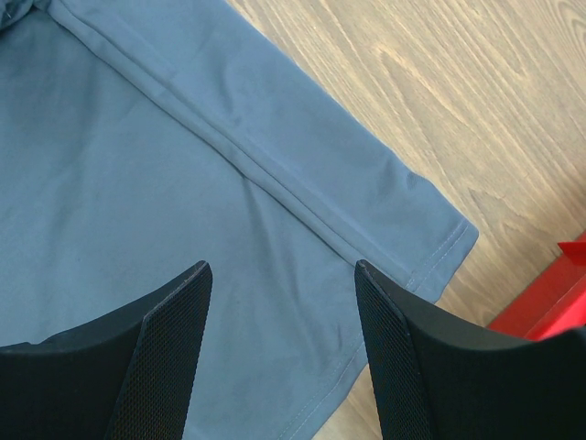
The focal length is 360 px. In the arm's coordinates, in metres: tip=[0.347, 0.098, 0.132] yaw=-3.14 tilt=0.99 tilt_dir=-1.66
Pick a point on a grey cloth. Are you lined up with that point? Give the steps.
Grey cloth: pixel (168, 144)
Spot straight below the gripper: (266, 267)
Offset right in the picture ≈ -0.072 m
Offset up in the picture ≈ 0.090 m
Picture right, in the arm's axes = (cos(yaw), sin(yaw)) = (cos(-3.14), sin(-3.14)) = (-1.000, -0.002)
Picture up, in the arm's axes = (-sin(yaw), cos(yaw)) = (0.002, -1.000)
Move = offset right × picture right + offset up × picture up = -0.072 × (-1.000, -0.002) + 0.090 × (0.002, -1.000) = (0.072, -0.090) m
New position = tip + move = (0.347, 0.098) + (0.072, -0.090) = (0.419, 0.008) m
Length of the move = √(0.072² + (-0.090)²) = 0.115 m
Lined up (within 0.02 m)? 0.115 ≥ 0.02, so no
